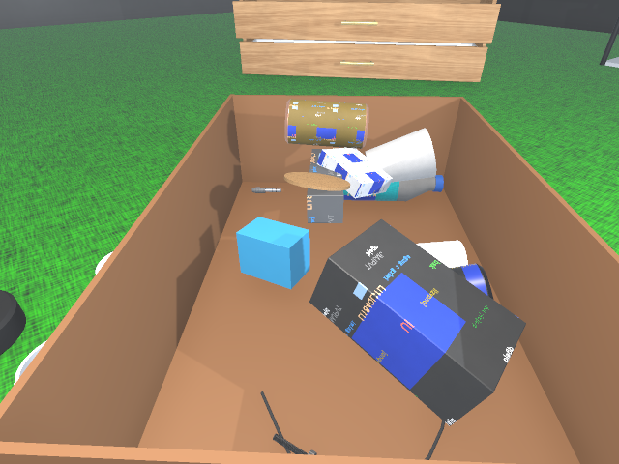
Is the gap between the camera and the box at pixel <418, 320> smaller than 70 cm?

Yep.

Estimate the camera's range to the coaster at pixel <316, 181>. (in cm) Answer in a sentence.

The distance between the lens and the coaster at pixel <316, 181> is 48.8 cm.

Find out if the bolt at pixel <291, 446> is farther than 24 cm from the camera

Yep.

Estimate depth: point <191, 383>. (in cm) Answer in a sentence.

The depth of point <191, 383> is 40.1 cm.

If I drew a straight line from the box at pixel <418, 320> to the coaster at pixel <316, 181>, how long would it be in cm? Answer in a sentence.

Measured in 3D, the distance from the box at pixel <418, 320> to the coaster at pixel <316, 181> is 23.2 cm.

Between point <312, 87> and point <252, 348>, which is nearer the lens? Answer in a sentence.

Looking at point <252, 348> and point <312, 87>, the camera sits closer to point <252, 348>.

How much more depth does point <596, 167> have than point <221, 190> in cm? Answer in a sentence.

Along the optical axis, point <596, 167> lies beyond point <221, 190> by 20.5 cm.

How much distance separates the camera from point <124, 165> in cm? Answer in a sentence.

Point <124, 165> is at a depth of 83.5 cm.

